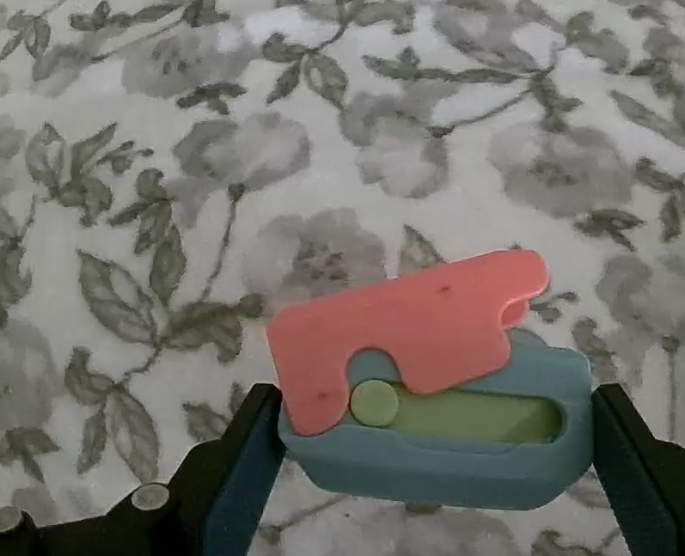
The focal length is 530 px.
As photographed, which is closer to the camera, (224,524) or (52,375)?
(224,524)

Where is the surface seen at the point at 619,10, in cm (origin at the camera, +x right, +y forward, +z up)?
(17.6, 28.0, 17.8)

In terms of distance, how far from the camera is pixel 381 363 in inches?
4.16

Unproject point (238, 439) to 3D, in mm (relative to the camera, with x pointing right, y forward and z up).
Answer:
(-19, 91, -29)

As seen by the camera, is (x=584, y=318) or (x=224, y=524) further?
(x=584, y=318)

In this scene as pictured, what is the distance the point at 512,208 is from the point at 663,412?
0.117 m

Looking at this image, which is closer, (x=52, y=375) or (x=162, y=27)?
(x=52, y=375)

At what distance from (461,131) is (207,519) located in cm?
21.8

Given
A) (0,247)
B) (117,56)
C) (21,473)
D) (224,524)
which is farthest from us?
(117,56)

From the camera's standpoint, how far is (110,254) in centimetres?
22.5

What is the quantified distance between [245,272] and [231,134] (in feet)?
0.237

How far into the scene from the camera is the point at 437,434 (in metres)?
0.103

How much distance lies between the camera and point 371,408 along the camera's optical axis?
104 millimetres

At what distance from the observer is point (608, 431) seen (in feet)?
0.297

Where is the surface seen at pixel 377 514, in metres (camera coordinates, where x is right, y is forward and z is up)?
(0.011, 0.187, -0.090)

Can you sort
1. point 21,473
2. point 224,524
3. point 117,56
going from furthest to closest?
point 117,56 > point 21,473 > point 224,524

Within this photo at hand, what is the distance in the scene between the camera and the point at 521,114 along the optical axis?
0.248 metres

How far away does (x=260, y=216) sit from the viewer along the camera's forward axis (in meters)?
0.231

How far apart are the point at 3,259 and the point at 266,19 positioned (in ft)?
0.623

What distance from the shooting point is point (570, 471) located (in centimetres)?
9.9

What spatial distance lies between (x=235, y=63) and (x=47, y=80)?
0.391ft

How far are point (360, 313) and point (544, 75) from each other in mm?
216

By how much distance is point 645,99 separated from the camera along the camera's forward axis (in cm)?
25.0
